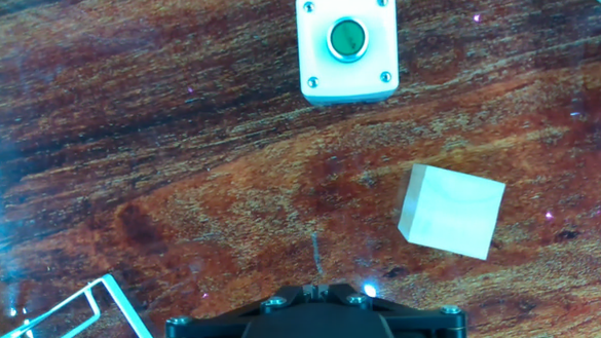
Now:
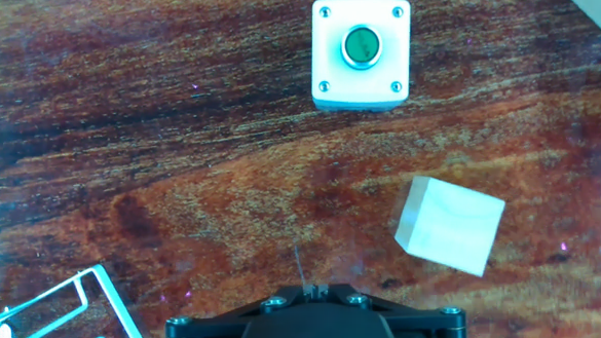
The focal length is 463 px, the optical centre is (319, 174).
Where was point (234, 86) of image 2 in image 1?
[227, 88]
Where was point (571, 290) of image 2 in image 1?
[582, 266]
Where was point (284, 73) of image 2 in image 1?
[275, 71]
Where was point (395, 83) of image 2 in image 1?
[384, 73]
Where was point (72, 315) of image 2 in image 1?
[86, 325]
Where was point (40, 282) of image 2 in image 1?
[53, 294]
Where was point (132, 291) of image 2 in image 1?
[142, 297]
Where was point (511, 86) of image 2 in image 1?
[506, 66]
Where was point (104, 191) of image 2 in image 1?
[107, 202]
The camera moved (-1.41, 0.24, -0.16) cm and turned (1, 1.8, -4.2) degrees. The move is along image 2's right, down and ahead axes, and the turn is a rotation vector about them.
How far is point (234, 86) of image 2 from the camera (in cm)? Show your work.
In image 1: (227, 88)
Lens distortion: small
Without the rotation = (227, 88) rotated by (-1, -1.8, 4.2) degrees = (218, 89)
Shift in x = 218 - 234 = -16 px
Pixels from centre = 218 - 319 = -101 px
Depth = (focal length · move right - pixels from centre · move ahead) / shift = (463 · (-1.41) - (-101) · (-0.16)) / (-16) = (-652.83 - 16.16) / (-16) = -668.99 / (-16) = 41.8 cm
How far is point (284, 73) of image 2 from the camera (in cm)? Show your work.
In image 1: (275, 71)
Lens distortion: small
Without the rotation = (275, 71) rotated by (-1, -1.8, 4.2) degrees = (268, 76)
Shift in x = 268 - 284 = -16 px
Pixels from centre = 268 - 319 = -51 px
Depth = (focal length · move right - pixels from centre · move ahead) / shift = (463 · (-1.41) - (-51) · (-0.16)) / (-16) = (-652.83 - 8.16) / (-16) = -660.99 / (-16) = 41.3 cm
